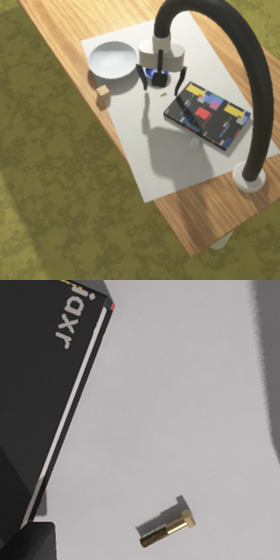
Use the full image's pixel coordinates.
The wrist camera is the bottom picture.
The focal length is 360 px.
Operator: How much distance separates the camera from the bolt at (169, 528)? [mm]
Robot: The camera is 131 mm from the bolt at (169, 528).
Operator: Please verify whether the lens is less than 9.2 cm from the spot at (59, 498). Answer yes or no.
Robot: No.
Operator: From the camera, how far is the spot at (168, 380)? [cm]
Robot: 12.9 cm, roughly.
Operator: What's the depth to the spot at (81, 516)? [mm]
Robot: Approximately 138 mm.
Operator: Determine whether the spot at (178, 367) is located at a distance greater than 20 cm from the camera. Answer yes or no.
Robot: No.
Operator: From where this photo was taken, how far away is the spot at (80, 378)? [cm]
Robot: Estimated at 13.0 cm.
